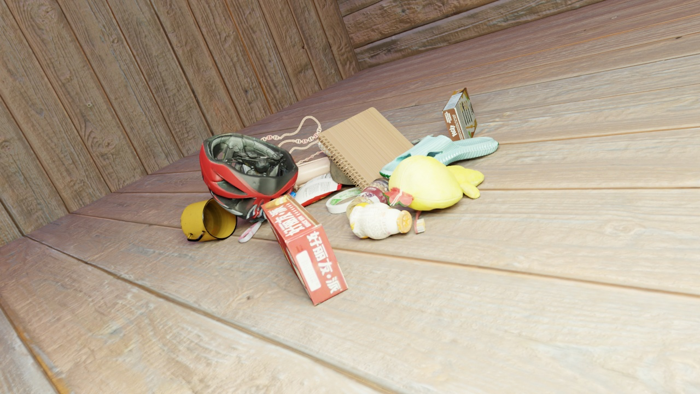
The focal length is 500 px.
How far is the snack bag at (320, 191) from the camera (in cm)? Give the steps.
Endpoints: (295, 200), (333, 180)
Actual size ≈ 10.2 cm
Size in pixels = √((333 - 295)² + (200 - 180)²) = 43 px
Distance = focal length × actual size / size in pixels = 500 × 10.2 / 43 = 118.6 cm
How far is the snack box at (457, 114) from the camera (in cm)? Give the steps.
Endpoints: (454, 91), (468, 138)
Actual size ≈ 11.8 cm
Size in pixels = √((468 - 454)² + (138 - 91)²) = 49 px
Distance = focal length × actual size / size in pixels = 500 × 11.8 / 49 = 120.4 cm
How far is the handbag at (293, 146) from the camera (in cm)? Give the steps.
Endpoints: (266, 135), (297, 190)
Actual size ≈ 16.2 cm
Size in pixels = √((297 - 266)² + (190 - 135)²) = 63 px
Distance = focal length × actual size / size in pixels = 500 × 16.2 / 63 = 128.6 cm
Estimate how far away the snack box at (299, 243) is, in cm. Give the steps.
Endpoints: (280, 196), (331, 298)
Actual size ≈ 18.5 cm
Size in pixels = √((331 - 280)² + (298 - 196)²) = 114 px
Distance = focal length × actual size / size in pixels = 500 × 18.5 / 114 = 81.1 cm
